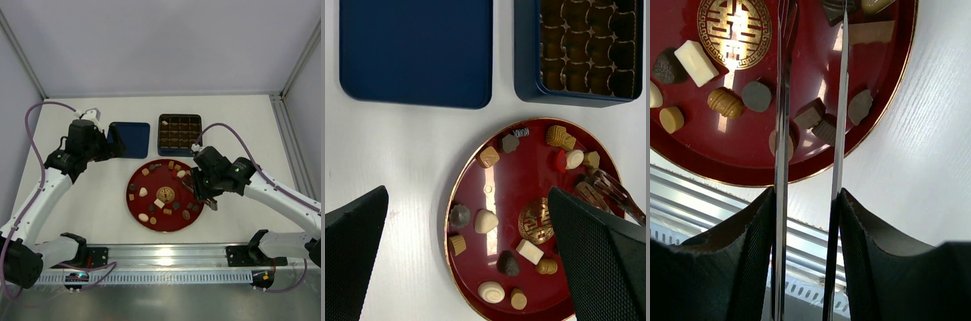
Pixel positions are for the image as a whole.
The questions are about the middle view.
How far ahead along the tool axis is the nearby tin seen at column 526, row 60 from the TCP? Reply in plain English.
Something like 24.2 cm.

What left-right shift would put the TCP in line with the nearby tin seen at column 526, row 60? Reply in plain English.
7.6 cm to the right, more or less.

